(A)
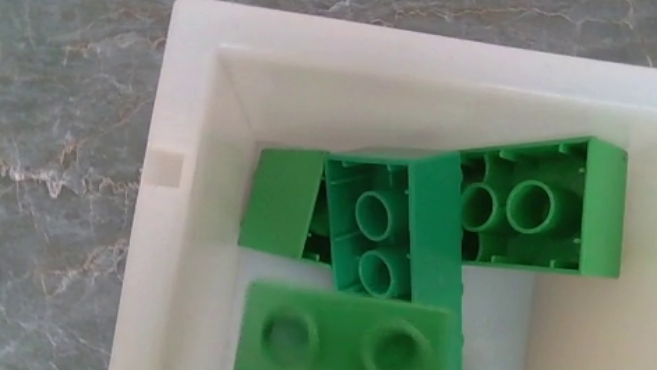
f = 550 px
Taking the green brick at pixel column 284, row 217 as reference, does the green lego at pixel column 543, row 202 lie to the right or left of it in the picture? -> right
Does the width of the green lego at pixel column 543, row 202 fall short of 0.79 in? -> No
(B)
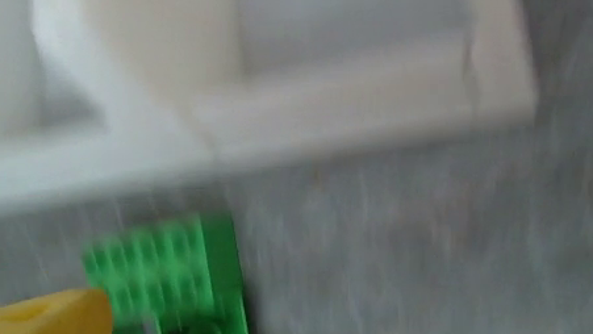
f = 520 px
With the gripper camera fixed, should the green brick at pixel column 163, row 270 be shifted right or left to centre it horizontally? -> right
